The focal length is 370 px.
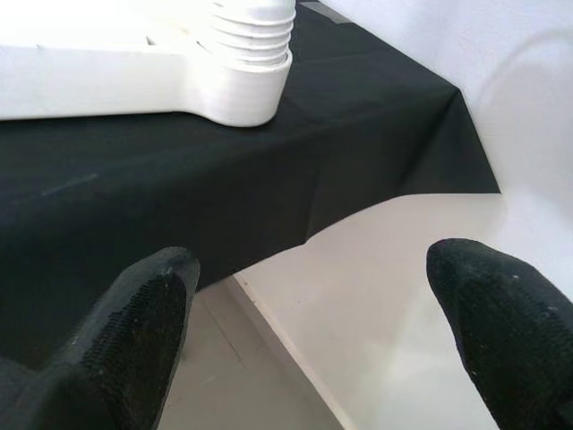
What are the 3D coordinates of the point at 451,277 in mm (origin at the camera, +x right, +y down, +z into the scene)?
(39, 15, 88)

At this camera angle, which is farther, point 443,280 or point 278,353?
point 278,353

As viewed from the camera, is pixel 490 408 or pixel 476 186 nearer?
pixel 490 408

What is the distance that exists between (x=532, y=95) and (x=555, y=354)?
0.313 meters

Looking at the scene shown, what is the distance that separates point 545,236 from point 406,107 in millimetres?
170

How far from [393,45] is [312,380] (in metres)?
0.663

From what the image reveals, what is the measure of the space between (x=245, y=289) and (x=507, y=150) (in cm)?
64.4

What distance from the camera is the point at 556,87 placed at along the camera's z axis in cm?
28.9

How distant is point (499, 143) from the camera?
0.335 m

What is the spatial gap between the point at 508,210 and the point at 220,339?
68.4cm

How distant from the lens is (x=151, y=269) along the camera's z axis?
0.081 meters

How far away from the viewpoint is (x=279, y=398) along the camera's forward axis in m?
0.811

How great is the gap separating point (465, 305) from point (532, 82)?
30.0cm

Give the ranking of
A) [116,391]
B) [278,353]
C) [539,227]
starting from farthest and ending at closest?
1. [278,353]
2. [539,227]
3. [116,391]

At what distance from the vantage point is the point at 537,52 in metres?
0.291

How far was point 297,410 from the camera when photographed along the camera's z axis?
0.805 metres

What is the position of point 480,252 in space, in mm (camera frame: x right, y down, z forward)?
(44, 8, 84)

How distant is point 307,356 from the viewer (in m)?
0.771

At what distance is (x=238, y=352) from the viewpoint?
0.840 metres

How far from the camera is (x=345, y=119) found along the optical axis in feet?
0.944

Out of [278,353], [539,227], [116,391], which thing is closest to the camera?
[116,391]

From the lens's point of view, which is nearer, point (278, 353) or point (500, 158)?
point (500, 158)

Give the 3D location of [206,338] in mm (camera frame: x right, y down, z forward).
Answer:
(-190, 279, 841)
